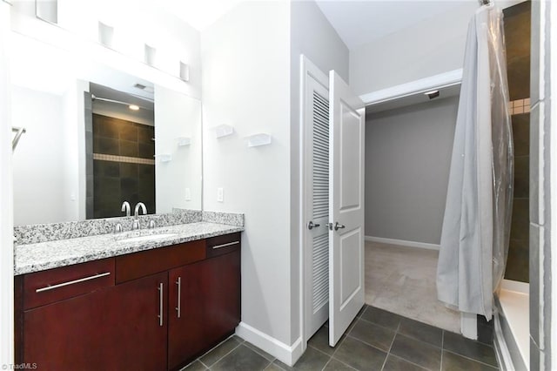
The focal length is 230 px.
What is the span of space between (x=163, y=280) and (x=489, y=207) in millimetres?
2185

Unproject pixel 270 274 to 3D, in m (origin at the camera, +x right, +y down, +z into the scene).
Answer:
(-0.06, 0.66, 1.67)

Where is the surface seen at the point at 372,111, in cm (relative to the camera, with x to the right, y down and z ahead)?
(189, -148, 455)

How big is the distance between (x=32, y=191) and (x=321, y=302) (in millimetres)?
2144

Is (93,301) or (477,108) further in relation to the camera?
(477,108)

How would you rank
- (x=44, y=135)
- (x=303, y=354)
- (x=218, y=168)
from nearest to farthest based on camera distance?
(x=44, y=135) < (x=303, y=354) < (x=218, y=168)

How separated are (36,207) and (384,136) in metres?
5.04

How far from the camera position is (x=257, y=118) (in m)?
1.74

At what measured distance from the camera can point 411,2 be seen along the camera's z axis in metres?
1.88

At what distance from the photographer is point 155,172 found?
1928mm

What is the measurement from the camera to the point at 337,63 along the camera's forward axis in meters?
2.23

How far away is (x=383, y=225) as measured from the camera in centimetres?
479

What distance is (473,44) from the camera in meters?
1.63

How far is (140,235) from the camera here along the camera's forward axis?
162cm

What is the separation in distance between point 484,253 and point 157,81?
2.79 m

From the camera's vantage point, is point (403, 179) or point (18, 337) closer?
point (18, 337)

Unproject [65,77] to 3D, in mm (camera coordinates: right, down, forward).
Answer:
(-1370, -692, 1461)

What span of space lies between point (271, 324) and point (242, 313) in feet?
0.98

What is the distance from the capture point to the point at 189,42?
2.09 metres

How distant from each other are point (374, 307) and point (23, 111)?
308 centimetres

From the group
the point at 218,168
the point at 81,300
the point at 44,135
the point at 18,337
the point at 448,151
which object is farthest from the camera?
the point at 448,151

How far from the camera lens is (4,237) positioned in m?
0.73
